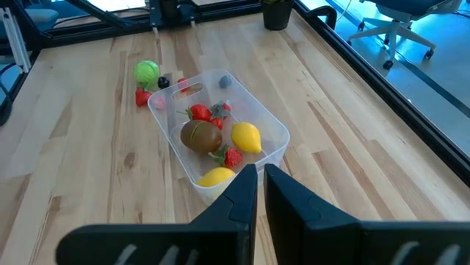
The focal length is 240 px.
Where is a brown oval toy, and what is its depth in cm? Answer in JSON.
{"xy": [201, 135], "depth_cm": 35.5}
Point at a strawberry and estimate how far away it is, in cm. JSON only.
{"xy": [228, 157], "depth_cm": 34.0}
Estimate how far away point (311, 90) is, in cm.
48.5
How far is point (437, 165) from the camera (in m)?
0.36
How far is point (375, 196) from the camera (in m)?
0.34
